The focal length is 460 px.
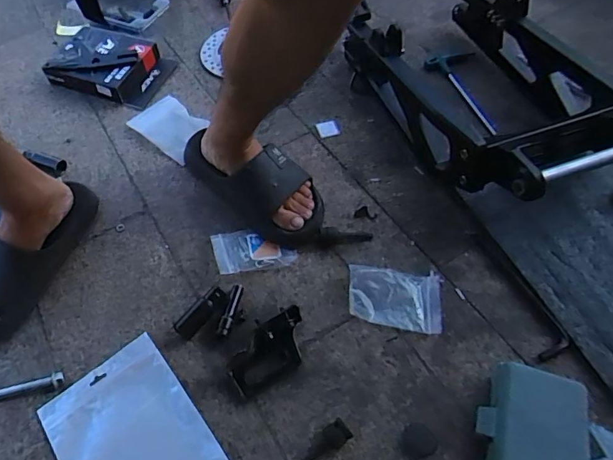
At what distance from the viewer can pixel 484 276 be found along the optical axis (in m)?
0.658

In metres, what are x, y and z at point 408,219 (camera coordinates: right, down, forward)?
(0.145, -0.018, 0.711)

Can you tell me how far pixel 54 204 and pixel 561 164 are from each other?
0.723 m

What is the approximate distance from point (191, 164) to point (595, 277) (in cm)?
58.3

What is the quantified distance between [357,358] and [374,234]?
179 millimetres

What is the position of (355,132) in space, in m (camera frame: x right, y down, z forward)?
(0.077, -0.166, 0.788)

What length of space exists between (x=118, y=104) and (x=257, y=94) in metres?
0.400

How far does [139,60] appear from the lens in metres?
0.808

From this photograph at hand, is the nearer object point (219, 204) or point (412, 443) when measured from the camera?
point (412, 443)

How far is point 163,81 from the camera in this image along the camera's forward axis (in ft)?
2.747

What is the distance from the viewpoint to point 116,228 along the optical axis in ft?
2.206

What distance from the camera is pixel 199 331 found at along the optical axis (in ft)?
1.932

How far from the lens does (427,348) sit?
60.1 cm

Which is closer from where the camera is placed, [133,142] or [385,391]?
[385,391]

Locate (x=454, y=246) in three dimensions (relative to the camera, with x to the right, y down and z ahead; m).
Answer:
(0.202, 0.021, 0.686)

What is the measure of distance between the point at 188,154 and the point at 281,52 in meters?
0.321

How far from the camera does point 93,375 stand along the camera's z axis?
0.553 metres

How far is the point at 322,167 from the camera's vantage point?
2.437 ft

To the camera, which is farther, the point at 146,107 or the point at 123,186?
the point at 146,107

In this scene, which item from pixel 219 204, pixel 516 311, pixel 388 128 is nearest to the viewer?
pixel 516 311

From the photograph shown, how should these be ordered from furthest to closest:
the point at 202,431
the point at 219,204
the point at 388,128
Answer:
the point at 388,128 → the point at 219,204 → the point at 202,431

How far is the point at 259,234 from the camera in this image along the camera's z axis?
26.50 inches

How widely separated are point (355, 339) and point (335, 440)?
0.414 feet
